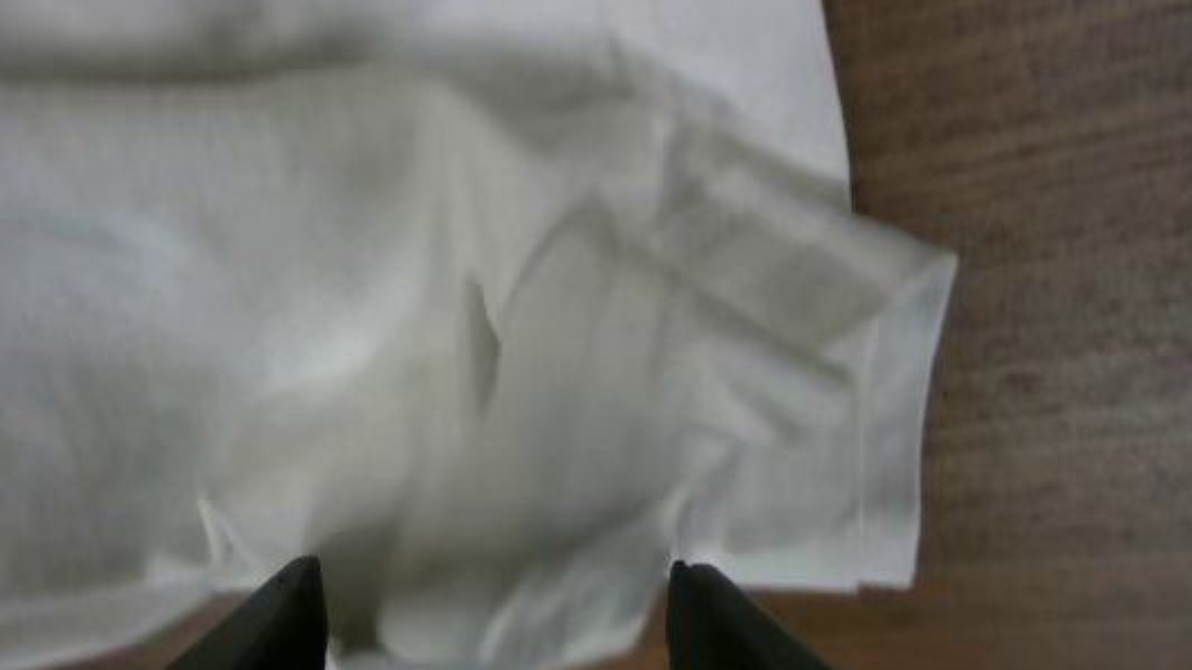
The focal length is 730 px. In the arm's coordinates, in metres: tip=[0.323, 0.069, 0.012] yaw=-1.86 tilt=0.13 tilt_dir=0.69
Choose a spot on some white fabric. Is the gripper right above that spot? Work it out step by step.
White fabric: at (462, 321)
Spot straight below the gripper: (530, 478)
Error right in the picture: about -0.011 m
Error up in the picture: about 0.027 m
Picture right, in the arm's axes = (cos(yaw), sin(yaw)) = (cos(-1.86), sin(-1.86)) = (-0.285, -0.958)
Picture up, in the arm's axes = (-sin(yaw), cos(yaw)) = (0.958, -0.285)
Move = error right * picture right + error up * picture up = -0.011 * (-0.285, -0.958) + 0.027 * (0.958, -0.285) = (0.029, 0.003) m
Goal = tip + move = (0.323, 0.069) + (0.029, 0.003) = (0.352, 0.072) m
Length of the move = sqrt(0.029^2 + 0.003^2) = 0.029 m
Lined up (within 0.02 m)? 0.029 >= 0.02, so no
